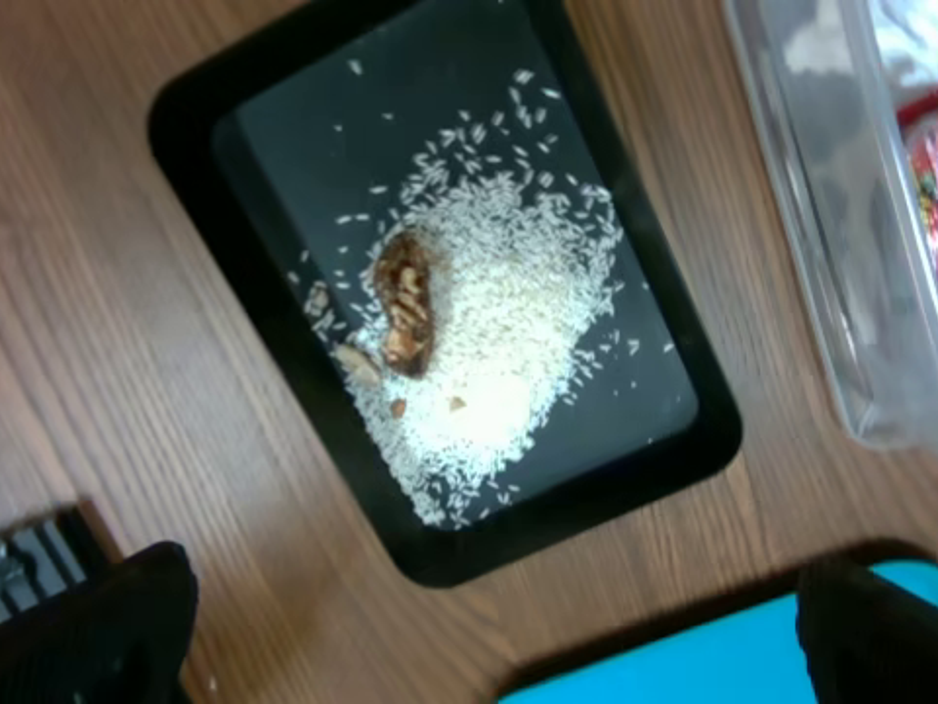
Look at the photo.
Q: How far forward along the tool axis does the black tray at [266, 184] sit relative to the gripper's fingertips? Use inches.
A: About 9.8 inches.
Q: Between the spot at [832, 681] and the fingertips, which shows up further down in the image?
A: The spot at [832, 681].
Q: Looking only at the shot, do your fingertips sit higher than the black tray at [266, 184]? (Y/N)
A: N.
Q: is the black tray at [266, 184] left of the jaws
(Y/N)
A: Y
